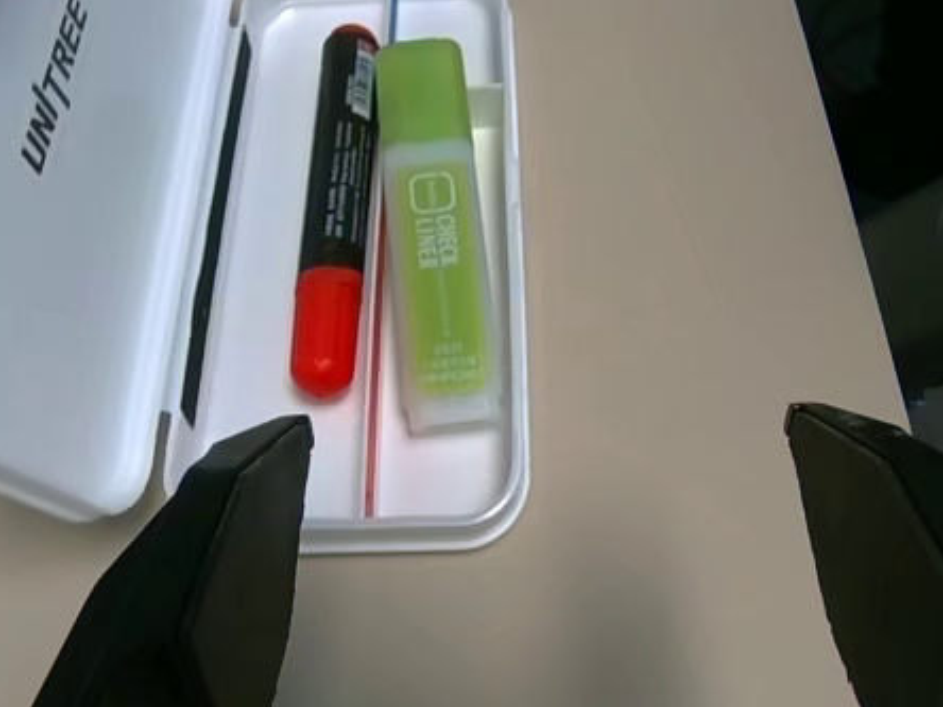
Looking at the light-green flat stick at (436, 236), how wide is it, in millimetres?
~25 millimetres

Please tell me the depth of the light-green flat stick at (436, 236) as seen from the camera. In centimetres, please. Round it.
~22 centimetres

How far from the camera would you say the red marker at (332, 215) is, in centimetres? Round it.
~23 centimetres

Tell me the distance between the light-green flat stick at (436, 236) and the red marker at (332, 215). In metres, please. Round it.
~0.03 metres

